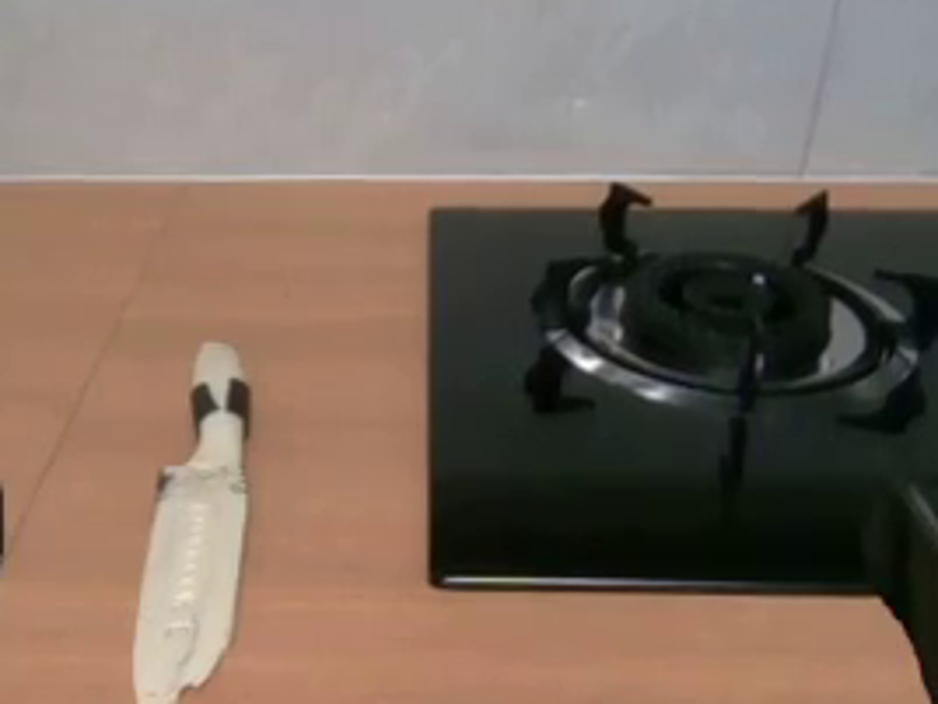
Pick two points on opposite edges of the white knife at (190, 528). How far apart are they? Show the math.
True size ≈ 4.2 cm
Edge pixels: (154, 524), (244, 536)
Size in the image = √((244 - 154)² + (536 - 524)²) = 91 px
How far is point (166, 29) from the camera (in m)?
0.860
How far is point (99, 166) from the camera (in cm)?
92.8
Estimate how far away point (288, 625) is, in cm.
47.3
